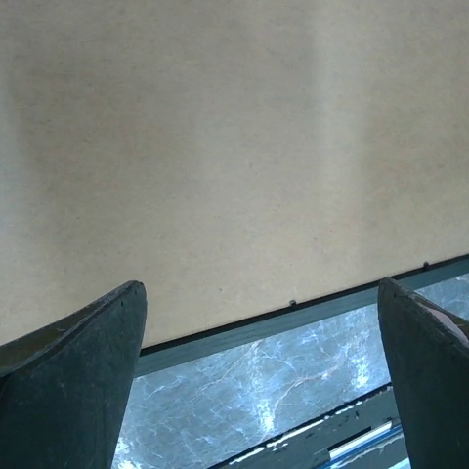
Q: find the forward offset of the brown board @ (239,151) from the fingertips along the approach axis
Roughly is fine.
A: Roughly 10 cm ahead of the tips.
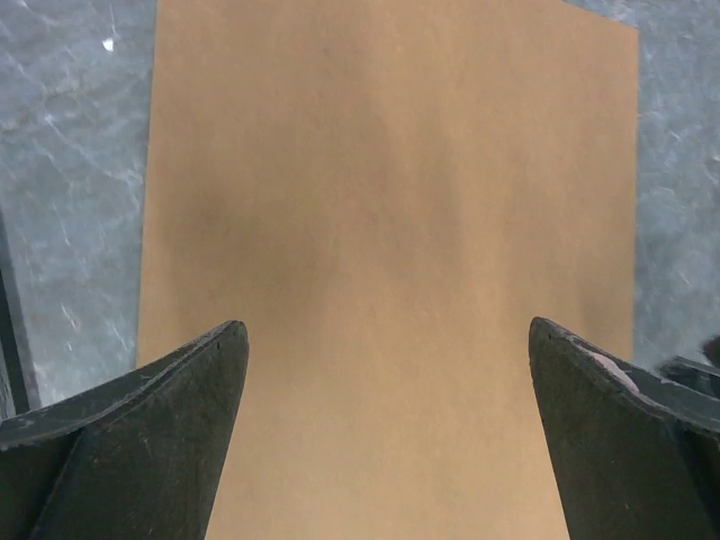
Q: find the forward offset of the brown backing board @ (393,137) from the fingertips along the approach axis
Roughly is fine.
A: Roughly 14 cm ahead of the tips.
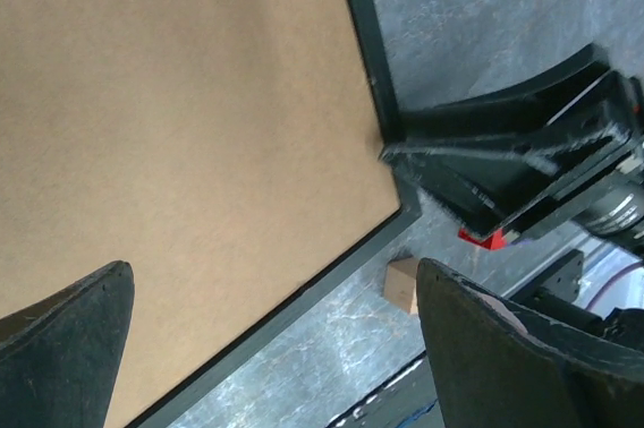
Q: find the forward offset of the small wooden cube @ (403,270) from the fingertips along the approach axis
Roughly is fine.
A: Roughly 11 cm ahead of the tips.
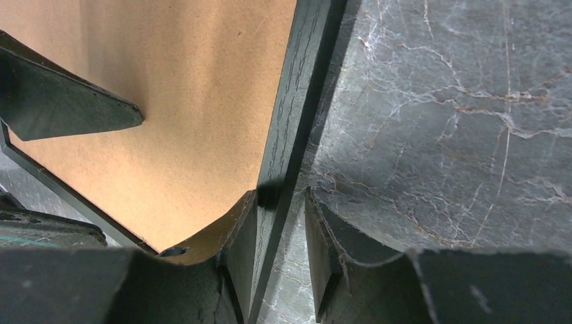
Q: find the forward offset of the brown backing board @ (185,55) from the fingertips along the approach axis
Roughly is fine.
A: Roughly 6 cm ahead of the tips.
